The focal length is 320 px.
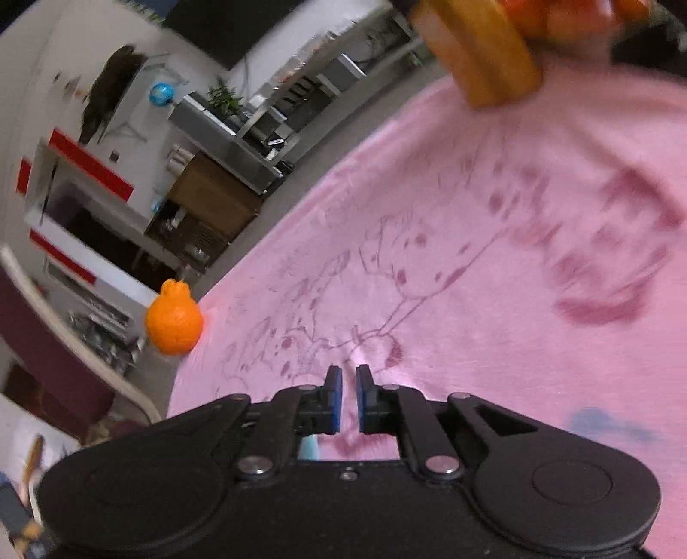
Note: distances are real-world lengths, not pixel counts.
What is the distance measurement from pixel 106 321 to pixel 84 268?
786mm

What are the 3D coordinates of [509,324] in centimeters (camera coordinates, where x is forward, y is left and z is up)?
(14.3, -7.8, -1.3)

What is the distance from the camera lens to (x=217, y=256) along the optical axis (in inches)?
93.75

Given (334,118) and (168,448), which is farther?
(334,118)

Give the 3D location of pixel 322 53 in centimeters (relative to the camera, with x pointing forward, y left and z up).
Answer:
(155.3, 17.5, 150.8)

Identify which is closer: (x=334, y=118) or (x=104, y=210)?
(x=334, y=118)

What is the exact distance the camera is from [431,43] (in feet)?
0.72

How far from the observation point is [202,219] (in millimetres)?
2110

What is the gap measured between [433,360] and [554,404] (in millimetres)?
70

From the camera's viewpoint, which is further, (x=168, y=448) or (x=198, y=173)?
(x=198, y=173)

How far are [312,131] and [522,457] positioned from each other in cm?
229.6

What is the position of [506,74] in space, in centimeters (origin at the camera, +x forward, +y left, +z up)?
(21.0, -14.0, 20.0)

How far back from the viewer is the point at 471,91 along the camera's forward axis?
24.7 centimetres

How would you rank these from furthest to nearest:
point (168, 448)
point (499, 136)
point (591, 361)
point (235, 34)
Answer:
point (235, 34) → point (499, 136) → point (591, 361) → point (168, 448)

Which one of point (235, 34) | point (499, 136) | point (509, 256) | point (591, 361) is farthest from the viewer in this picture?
point (235, 34)

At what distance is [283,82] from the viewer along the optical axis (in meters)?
1.70

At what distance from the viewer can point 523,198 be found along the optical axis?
0.17 meters

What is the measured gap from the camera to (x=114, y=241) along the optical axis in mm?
3065

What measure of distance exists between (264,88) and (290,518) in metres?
2.31

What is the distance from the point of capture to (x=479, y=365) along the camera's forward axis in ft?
0.47

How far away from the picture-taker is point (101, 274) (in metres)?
2.79

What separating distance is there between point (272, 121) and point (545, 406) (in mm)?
2288

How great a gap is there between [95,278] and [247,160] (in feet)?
7.99
